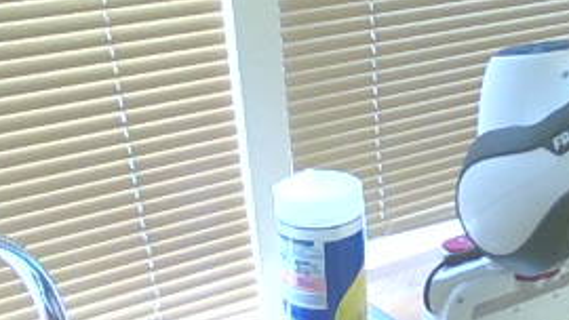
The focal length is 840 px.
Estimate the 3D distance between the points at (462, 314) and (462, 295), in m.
0.018
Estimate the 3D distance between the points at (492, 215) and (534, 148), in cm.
5.4
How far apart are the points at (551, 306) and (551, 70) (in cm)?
22.2
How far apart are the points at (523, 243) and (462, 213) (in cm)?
5.2
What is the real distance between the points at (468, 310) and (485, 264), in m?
0.042
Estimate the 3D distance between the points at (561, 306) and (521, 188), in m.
0.252
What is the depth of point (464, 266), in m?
0.686
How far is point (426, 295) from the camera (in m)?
0.678
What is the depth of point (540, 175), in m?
0.512
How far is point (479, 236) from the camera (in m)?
0.557
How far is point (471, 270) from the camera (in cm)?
69.0
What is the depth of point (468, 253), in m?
0.684
